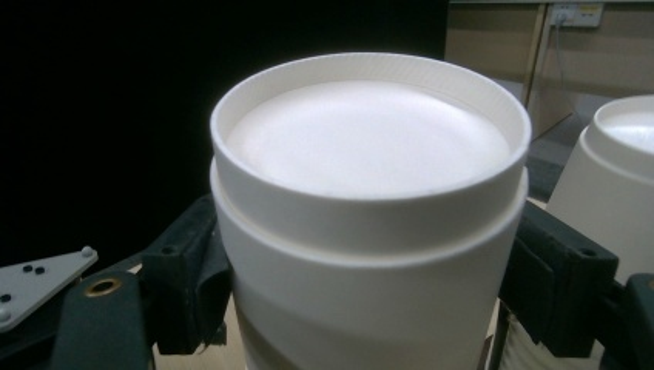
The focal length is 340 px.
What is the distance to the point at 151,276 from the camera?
0.07 m

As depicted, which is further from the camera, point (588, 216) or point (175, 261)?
point (588, 216)

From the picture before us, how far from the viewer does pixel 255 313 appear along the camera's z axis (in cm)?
6.8

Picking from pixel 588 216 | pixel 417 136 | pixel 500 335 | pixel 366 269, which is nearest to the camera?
pixel 366 269

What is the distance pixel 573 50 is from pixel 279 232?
1.76 m

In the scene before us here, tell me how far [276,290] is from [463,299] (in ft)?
0.11

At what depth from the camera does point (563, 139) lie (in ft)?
5.39

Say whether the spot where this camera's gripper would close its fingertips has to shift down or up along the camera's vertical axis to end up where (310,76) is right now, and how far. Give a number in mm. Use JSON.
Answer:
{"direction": "up", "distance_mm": 35}

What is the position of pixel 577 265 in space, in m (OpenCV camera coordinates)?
(0.049, 0.016, 0.065)

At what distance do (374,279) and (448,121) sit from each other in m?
0.04

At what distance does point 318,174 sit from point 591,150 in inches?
5.81

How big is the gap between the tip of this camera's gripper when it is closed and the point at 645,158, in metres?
0.12

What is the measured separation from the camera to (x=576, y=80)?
55.59 inches

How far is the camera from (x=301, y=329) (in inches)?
2.45

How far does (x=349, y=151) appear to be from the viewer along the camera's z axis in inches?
2.72

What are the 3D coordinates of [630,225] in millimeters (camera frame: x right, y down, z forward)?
(122, 17, 134)

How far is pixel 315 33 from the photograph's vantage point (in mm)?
871

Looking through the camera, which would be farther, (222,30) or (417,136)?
(222,30)

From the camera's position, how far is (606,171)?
13.9 centimetres

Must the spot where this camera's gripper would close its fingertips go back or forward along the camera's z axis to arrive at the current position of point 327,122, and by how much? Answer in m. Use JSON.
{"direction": "back", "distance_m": 0.035}

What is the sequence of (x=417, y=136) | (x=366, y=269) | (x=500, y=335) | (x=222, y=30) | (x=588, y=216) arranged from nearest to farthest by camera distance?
(x=366, y=269), (x=417, y=136), (x=588, y=216), (x=500, y=335), (x=222, y=30)

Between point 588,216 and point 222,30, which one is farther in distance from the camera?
point 222,30

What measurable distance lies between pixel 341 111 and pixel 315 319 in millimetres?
47

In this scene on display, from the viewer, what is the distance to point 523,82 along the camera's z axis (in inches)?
60.81

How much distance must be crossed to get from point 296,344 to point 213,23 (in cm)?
75.6

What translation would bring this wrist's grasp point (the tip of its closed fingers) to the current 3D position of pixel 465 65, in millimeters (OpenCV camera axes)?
(680, -600, 1547)

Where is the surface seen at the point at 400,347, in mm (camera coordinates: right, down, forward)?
(14, 30, 62)
